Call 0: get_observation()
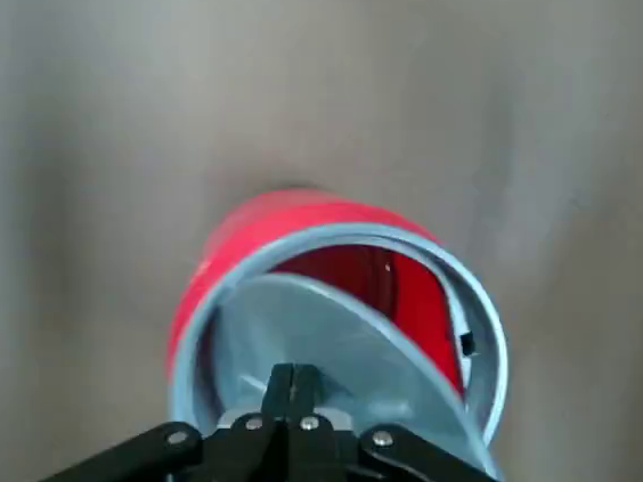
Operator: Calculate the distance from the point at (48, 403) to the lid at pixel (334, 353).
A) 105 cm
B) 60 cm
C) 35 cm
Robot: C)
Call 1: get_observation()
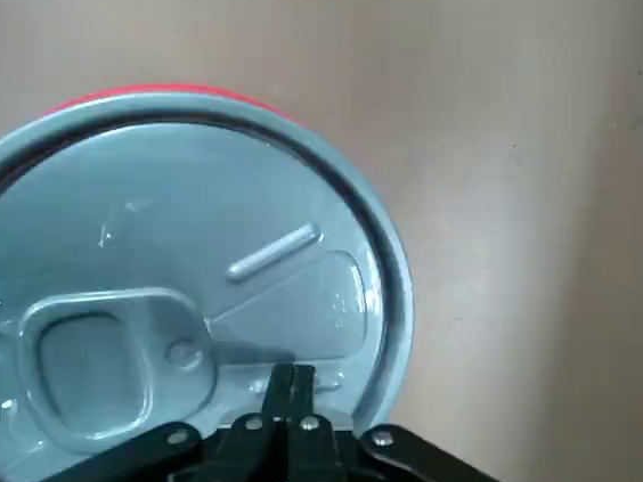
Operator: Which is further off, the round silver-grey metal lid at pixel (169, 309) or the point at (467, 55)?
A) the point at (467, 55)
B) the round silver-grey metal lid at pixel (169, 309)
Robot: A)
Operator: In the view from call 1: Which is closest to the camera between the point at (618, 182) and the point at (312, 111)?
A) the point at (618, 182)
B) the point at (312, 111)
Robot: B)
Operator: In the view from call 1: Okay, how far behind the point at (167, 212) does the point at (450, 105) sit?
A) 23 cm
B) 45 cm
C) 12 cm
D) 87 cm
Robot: A)
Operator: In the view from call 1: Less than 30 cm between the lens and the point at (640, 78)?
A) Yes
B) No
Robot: B)
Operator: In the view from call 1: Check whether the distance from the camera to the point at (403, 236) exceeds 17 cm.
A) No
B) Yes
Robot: B)
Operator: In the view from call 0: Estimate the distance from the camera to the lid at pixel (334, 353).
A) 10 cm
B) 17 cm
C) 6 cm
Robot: B)
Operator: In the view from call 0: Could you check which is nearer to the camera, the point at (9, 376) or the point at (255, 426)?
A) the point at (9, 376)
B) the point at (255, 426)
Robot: B)
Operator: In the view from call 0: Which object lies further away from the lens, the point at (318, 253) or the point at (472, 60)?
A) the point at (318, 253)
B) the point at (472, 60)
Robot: B)
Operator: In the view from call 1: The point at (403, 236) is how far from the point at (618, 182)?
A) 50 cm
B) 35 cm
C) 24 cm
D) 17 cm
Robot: C)
